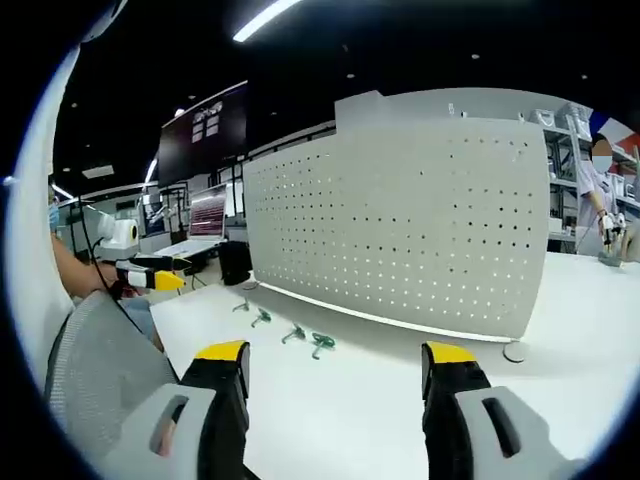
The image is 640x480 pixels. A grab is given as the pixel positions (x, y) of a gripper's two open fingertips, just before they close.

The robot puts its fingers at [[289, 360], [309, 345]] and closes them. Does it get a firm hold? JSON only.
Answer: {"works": false, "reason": "misses"}

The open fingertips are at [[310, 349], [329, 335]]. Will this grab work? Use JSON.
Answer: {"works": true}

